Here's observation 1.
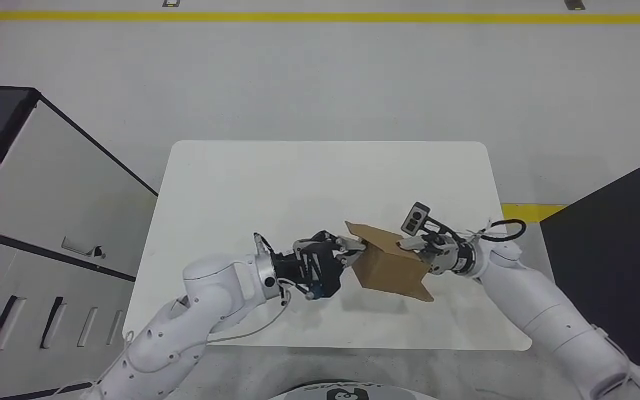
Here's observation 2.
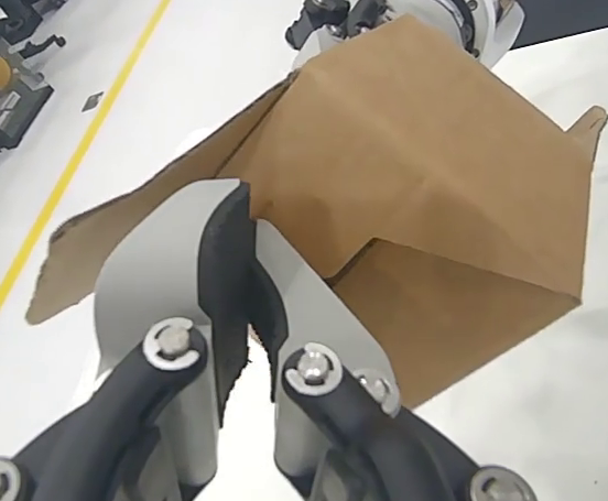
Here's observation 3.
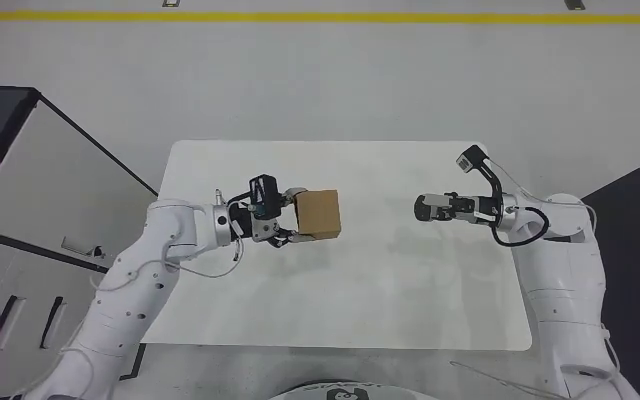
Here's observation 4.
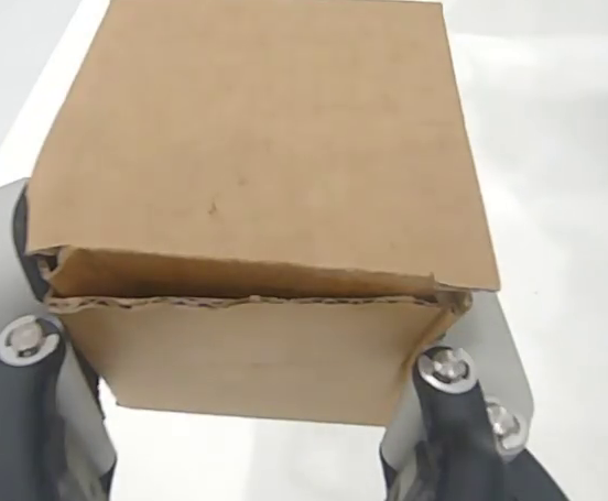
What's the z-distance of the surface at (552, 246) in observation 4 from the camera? About 40 centimeters.
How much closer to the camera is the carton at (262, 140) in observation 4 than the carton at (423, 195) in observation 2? 2 centimeters.
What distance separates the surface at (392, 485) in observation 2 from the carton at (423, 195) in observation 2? About 6 centimeters.
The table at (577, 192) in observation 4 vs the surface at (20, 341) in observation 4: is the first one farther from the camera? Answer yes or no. Yes.
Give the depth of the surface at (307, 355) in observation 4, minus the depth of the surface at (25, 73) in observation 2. -277 centimeters.
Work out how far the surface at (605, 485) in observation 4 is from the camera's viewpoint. About 32 centimeters.
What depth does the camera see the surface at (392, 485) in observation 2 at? About 7 centimeters.
